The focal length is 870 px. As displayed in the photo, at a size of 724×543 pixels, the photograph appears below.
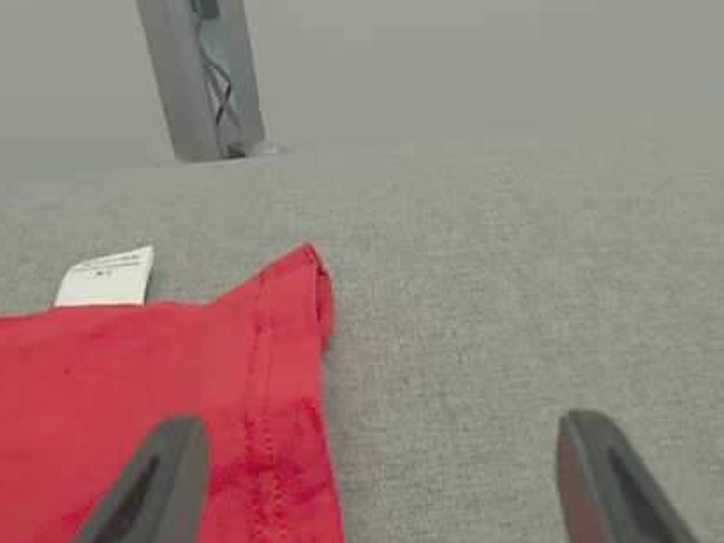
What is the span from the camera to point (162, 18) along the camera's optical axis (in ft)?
2.069

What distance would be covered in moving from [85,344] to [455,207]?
5.54 inches

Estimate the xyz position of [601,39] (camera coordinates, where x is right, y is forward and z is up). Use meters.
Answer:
(0.175, 0.652, 0.168)

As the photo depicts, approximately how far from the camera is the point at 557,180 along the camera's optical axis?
33.1 centimetres

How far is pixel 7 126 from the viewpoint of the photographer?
65.5cm

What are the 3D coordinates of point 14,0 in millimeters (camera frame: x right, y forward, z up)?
(-237, 615, 183)

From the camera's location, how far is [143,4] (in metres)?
0.624

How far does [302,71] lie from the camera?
2.157 ft

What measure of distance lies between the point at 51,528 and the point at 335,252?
13.5 cm

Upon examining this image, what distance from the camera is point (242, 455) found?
188 mm

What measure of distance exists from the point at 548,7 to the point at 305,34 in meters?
0.175

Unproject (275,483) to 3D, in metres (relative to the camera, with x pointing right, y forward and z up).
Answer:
(-0.019, 0.185, -0.046)

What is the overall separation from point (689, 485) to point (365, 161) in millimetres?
211

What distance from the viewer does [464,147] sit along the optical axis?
1.209 ft

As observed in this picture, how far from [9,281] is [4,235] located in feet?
0.134

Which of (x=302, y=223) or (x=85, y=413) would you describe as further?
(x=302, y=223)

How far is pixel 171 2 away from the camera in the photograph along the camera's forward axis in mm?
625

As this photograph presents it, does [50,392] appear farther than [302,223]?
No

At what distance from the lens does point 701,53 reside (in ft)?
2.167

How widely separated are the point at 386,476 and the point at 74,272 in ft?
0.467
